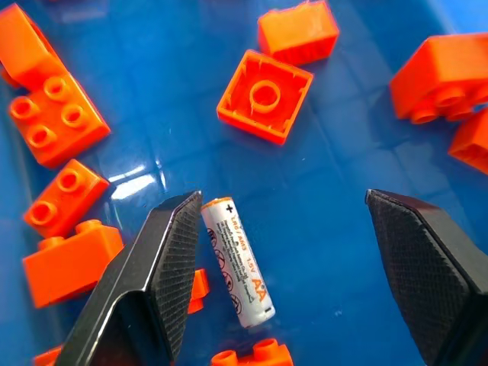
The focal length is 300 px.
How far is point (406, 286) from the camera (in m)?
0.08
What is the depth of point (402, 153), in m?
0.14
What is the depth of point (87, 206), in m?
0.13
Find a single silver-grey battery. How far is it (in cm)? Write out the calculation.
Location: (236, 263)
Opposite edges: (214, 199), (260, 323)
Span in the image = √((260 − 214)² + (323 − 199)²) = 132 px
Physical span ≈ 4.9 cm
Distance from the camera = focal length × physical span / span in the image = 300 × 4.9 / 132 = 11.1 cm
